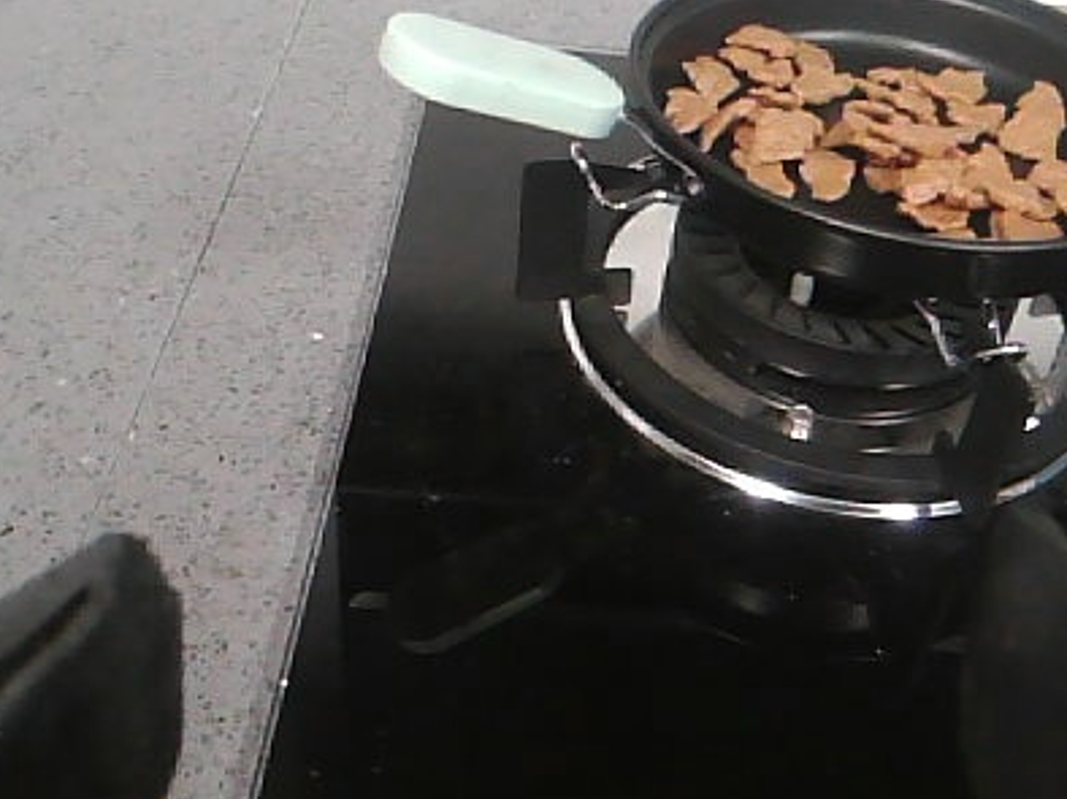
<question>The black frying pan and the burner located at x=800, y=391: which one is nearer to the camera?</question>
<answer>The burner.</answer>
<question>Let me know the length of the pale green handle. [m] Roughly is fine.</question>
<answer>0.06 meters.</answer>
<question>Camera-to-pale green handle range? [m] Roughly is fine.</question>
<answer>0.31 meters.</answer>
